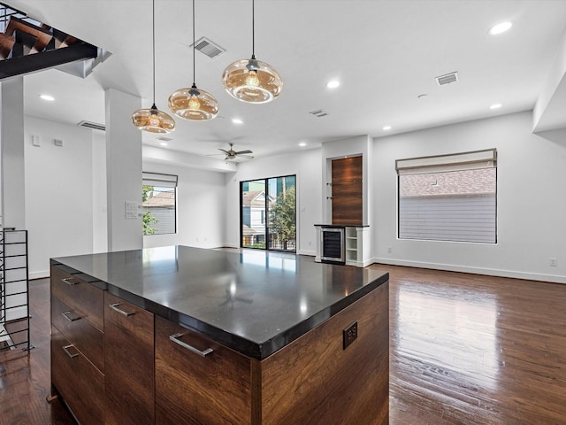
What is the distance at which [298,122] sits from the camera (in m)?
5.38

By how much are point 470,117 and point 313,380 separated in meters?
5.90

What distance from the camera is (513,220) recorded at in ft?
16.1

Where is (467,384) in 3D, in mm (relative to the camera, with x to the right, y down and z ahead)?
(1310, 1222, 1933)

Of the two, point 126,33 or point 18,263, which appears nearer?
point 126,33

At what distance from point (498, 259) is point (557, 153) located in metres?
2.02

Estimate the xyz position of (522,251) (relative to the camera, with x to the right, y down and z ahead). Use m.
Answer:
(4.25, 0.68, 4.83)

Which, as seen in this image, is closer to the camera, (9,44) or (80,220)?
(9,44)

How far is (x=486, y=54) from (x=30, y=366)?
17.7 feet

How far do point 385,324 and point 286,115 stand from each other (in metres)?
4.32

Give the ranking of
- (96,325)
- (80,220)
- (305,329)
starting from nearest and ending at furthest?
(305,329) → (96,325) → (80,220)

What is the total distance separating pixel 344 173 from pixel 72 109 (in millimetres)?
5582

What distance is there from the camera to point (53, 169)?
5.20 metres

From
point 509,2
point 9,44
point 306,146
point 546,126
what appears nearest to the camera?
point 509,2

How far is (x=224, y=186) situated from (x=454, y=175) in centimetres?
694

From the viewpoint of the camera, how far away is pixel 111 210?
366 cm

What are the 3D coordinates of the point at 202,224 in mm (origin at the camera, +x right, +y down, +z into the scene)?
(-2632, 388, 8852)

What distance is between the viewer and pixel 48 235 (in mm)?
5125

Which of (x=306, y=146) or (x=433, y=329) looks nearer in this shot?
(x=433, y=329)

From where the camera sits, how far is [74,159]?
5.46 m

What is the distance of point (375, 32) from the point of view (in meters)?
2.67

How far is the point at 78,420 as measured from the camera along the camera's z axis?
1.52 metres

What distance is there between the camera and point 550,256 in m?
4.61
